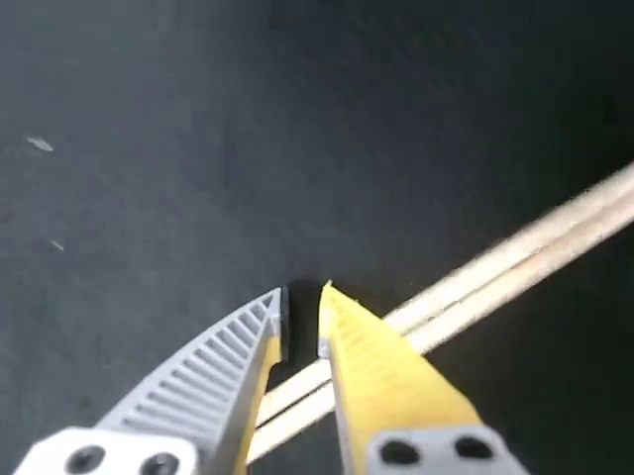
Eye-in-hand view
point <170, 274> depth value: 5.9 inches.
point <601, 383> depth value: 5.4 inches.
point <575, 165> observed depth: 5.4 inches.
